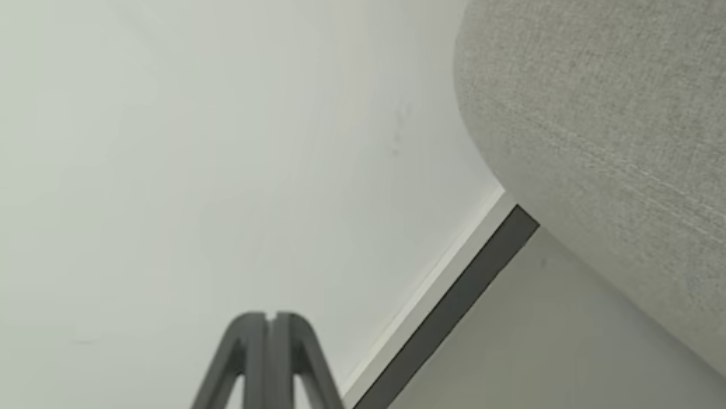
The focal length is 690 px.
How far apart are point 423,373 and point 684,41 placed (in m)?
0.65

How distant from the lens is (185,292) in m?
0.71

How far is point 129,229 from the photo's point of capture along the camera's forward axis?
0.67 m

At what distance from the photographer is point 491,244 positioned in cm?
78.3

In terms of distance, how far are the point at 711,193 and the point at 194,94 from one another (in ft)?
1.63

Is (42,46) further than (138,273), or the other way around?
(138,273)

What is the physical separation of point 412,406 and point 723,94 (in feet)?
2.16

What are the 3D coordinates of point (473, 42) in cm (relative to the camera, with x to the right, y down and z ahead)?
(6.2, -9.3, 42.1)

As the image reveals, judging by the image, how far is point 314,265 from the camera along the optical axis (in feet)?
2.43

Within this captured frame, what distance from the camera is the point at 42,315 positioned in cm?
67.8

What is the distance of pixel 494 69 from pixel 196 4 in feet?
1.09

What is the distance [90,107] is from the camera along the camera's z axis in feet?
2.03

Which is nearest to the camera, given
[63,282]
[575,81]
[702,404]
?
[575,81]

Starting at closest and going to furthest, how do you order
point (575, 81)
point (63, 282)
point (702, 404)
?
point (575, 81)
point (702, 404)
point (63, 282)

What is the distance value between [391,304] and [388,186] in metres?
0.14

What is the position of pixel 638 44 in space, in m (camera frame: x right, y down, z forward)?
(0.105, -0.061, 0.284)

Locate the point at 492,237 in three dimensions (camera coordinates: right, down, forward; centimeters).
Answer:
(14.1, 3.8, 78.0)

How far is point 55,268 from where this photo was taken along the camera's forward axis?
26.11 inches

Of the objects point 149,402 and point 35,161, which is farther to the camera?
point 149,402

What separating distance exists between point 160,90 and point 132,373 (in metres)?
0.32

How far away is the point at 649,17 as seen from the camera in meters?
0.28

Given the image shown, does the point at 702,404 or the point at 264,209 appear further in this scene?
the point at 264,209

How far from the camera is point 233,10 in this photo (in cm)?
62.8
